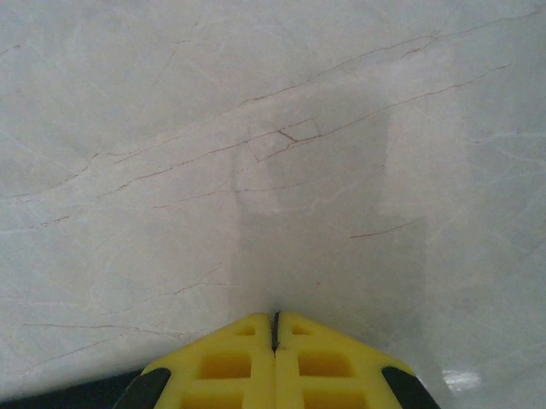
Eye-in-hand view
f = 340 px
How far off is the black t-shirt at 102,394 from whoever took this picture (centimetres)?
11.0 cm
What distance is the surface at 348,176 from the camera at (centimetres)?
8.4 cm
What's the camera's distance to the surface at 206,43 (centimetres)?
8.3 cm
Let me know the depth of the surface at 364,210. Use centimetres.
8.5 cm
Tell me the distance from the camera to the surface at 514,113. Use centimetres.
7.6 cm
